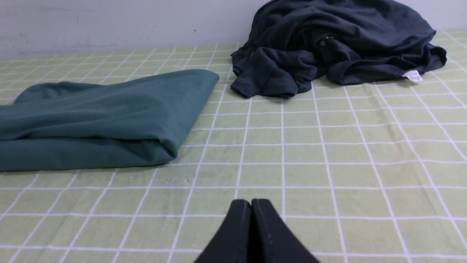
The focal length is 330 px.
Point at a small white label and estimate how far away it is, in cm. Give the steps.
Pixel: (412, 75)
Edge pixels: (402, 76), (420, 76)
Size in pixels = 420 - 402 = 18 px
Physical size ≈ 2.6 cm
Depth = focal length · physical size / size in pixels = 330 · 2.6 / 18 = 47.7 cm
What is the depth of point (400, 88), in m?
0.503
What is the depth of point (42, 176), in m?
0.394
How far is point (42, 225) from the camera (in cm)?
32.8
